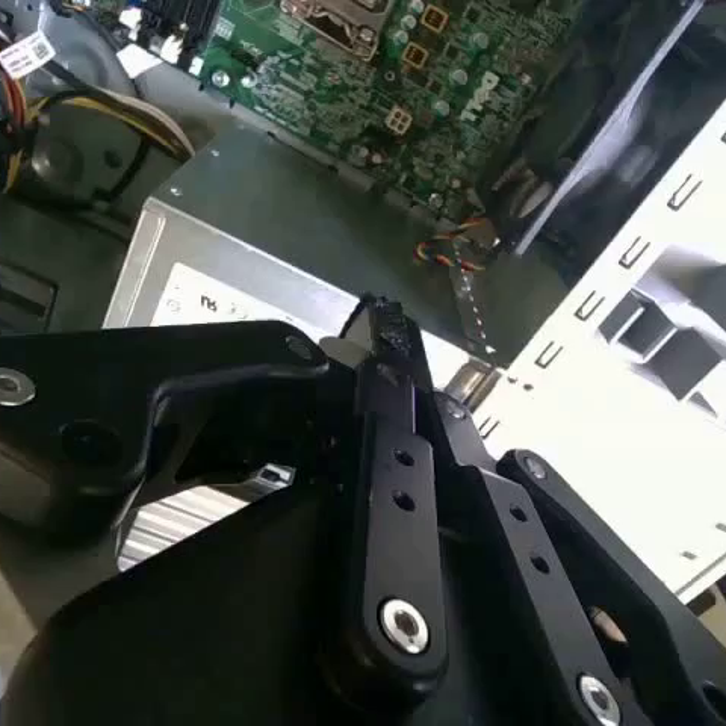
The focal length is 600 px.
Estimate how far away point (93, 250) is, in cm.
35.0
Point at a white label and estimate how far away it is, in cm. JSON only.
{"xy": [34, 52], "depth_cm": 28.4}
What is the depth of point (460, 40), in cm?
30.0
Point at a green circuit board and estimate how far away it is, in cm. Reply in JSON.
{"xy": [416, 114], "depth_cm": 31.9}
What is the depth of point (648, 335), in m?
0.363
